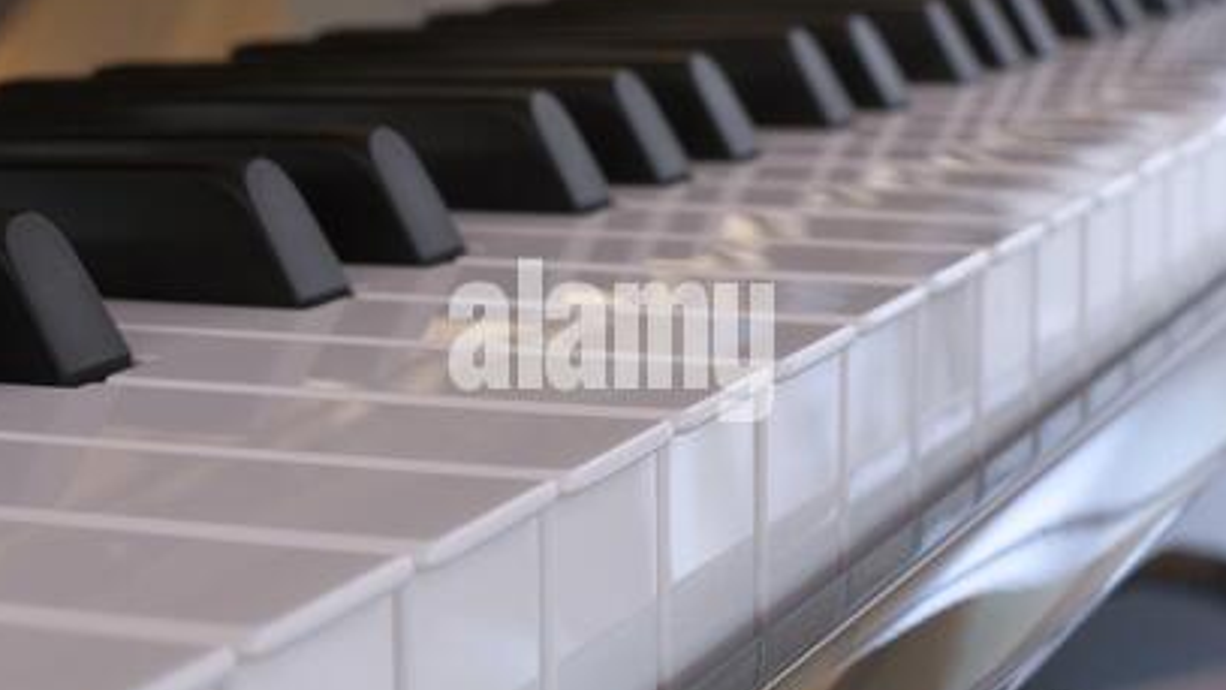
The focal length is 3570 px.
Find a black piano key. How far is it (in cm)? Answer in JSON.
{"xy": [432, 125], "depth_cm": 38.1}
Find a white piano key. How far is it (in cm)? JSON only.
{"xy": [778, 429], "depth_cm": 29.2}
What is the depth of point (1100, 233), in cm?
38.1
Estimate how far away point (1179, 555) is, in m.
0.404
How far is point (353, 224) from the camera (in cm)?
34.9
